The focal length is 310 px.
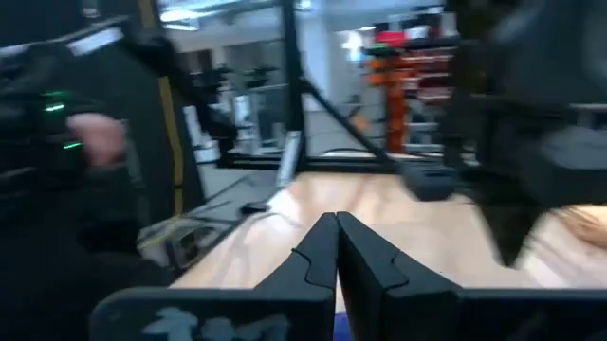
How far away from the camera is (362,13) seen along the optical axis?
12.431 ft

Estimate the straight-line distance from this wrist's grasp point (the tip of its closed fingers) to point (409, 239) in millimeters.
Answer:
372

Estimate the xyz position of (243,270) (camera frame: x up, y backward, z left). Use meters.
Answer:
(-0.133, -0.409, 0.083)

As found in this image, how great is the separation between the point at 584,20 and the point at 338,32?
4240 mm

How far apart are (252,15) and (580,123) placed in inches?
170.54

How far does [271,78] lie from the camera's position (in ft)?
12.265

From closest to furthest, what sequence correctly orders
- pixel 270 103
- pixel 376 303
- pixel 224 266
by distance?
pixel 376 303 < pixel 224 266 < pixel 270 103

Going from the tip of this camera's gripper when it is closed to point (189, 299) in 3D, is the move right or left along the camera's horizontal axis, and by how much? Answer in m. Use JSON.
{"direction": "left", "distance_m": 0.024}

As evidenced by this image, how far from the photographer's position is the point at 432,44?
74.94 inches

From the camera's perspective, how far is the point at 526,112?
0.720 ft

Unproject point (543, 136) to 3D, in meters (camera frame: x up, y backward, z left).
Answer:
(0.023, -0.208, -0.163)

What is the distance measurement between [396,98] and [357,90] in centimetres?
201.2

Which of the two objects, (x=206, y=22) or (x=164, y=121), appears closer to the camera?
(x=164, y=121)

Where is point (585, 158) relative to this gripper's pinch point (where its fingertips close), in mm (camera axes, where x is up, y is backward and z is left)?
(26, -73, -157)

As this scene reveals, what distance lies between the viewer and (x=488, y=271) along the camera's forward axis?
0.361 m

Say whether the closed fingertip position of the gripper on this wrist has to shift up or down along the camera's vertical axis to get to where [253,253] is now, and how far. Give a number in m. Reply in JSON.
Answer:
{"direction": "down", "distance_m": 0.102}

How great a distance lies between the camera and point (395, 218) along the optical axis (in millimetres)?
506

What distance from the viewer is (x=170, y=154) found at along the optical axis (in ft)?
7.501

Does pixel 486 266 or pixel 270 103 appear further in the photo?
pixel 270 103

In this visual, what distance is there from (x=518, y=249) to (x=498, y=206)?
4.9 centimetres

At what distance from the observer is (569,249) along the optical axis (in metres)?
0.382

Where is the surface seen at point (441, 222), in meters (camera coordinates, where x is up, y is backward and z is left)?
(-0.080, -0.482, -0.215)

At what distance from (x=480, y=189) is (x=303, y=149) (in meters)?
0.540

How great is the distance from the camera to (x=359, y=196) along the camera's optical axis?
602 millimetres

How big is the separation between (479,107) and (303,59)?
518 mm

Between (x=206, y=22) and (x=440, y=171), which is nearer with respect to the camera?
(x=440, y=171)

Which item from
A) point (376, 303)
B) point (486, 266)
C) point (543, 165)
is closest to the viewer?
point (376, 303)
